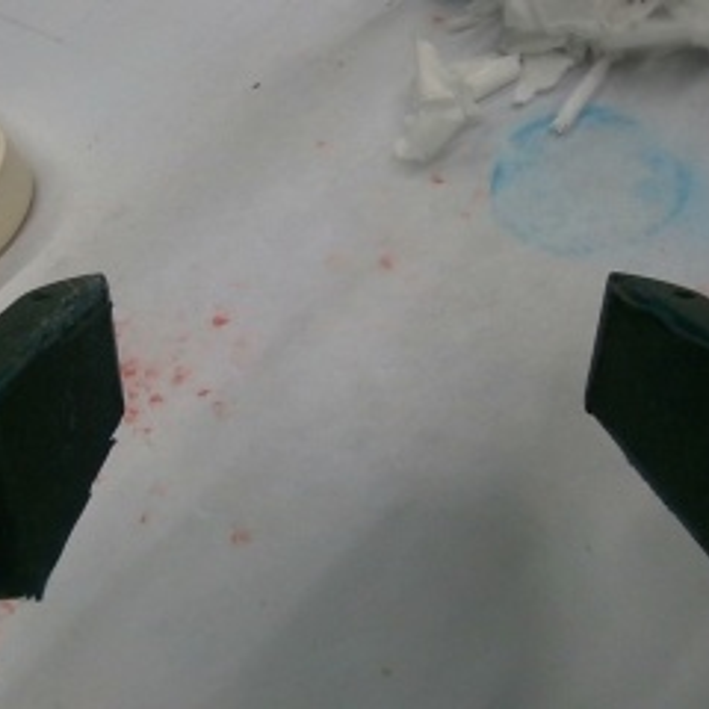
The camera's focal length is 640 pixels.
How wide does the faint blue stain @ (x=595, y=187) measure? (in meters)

0.045

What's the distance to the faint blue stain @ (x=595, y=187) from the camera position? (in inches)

6.1

